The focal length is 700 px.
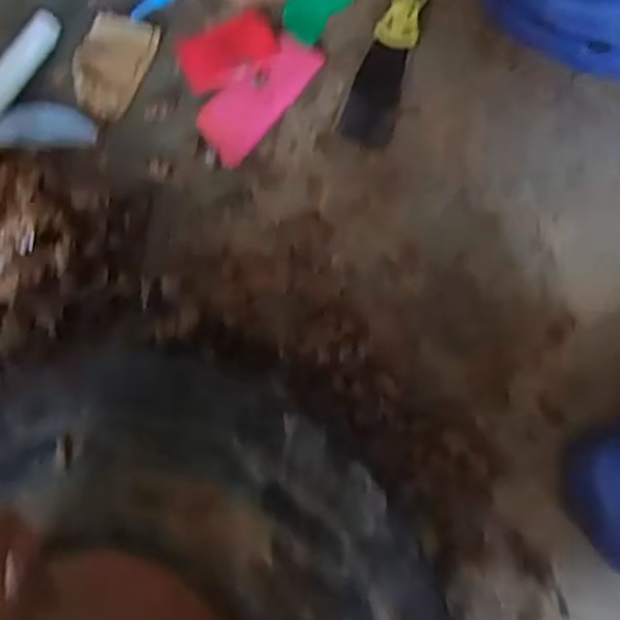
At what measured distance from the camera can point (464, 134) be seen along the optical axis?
20.03 inches

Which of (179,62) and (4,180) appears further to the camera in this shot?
(179,62)

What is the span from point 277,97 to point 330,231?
4.37 inches

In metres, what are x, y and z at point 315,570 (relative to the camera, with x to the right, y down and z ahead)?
(0.002, 0.131, 0.367)

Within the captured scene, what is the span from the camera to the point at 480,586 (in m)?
0.461

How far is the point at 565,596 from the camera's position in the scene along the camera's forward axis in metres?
0.461

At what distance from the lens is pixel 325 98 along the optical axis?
50.5 cm

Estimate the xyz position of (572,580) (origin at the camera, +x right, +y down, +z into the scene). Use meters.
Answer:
(0.160, 0.165, 0.463)

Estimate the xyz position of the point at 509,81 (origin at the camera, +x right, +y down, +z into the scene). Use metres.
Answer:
(0.147, -0.170, 0.522)

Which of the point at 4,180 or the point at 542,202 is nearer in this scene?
the point at 4,180

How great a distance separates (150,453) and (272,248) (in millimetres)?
179

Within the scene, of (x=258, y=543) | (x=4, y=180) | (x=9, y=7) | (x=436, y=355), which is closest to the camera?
(x=258, y=543)

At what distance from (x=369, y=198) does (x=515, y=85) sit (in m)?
0.143

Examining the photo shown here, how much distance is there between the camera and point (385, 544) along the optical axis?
37.2 centimetres

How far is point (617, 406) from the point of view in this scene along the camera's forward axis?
1.613ft

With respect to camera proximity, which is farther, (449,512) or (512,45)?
(512,45)

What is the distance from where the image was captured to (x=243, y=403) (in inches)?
15.06

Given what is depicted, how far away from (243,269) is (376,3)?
24.8 cm

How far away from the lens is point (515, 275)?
50.4 centimetres

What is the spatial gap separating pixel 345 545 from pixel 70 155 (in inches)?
12.42

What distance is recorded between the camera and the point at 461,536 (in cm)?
46.5

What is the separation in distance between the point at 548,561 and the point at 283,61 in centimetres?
38.2

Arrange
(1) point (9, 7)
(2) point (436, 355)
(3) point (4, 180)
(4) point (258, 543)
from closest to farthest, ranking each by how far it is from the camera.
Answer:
(4) point (258, 543) → (3) point (4, 180) → (2) point (436, 355) → (1) point (9, 7)
